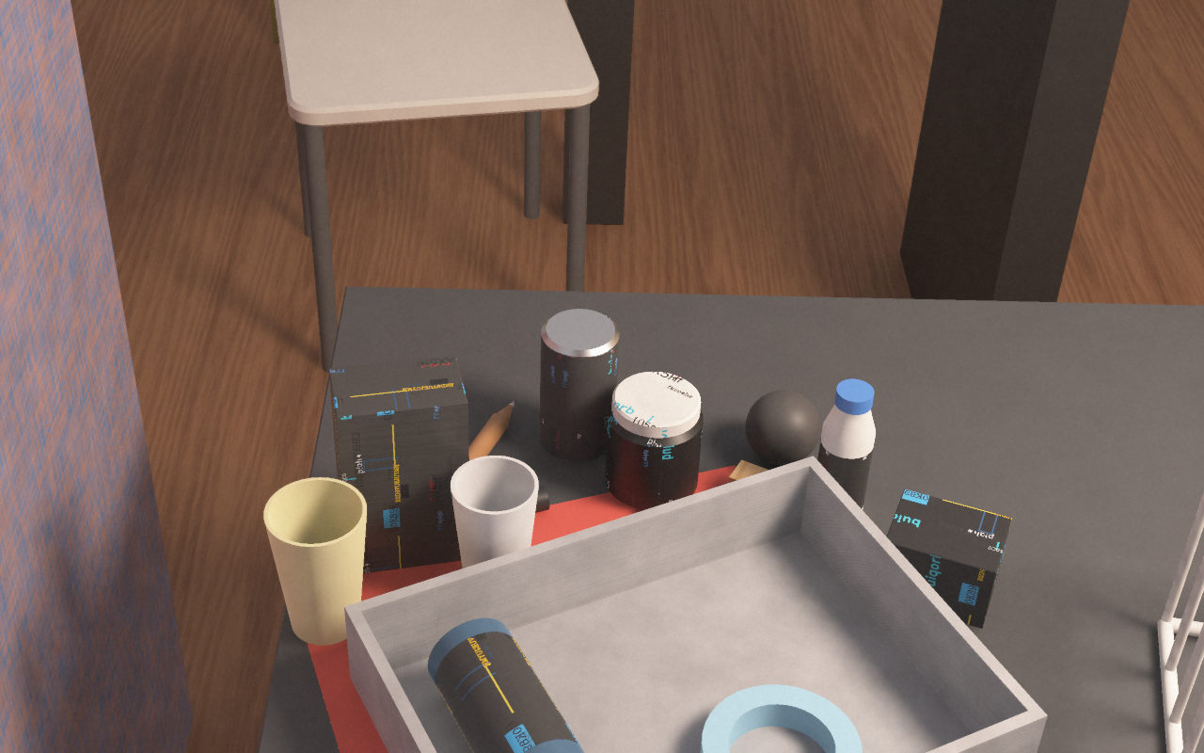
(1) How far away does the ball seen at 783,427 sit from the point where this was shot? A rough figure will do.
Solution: 1.4 m
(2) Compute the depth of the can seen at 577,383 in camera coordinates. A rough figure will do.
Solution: 1.4 m
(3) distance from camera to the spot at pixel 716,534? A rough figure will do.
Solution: 1.4 m
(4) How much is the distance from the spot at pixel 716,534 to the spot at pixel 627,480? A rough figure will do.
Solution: 0.1 m
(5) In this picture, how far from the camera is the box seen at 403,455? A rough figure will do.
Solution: 1.3 m
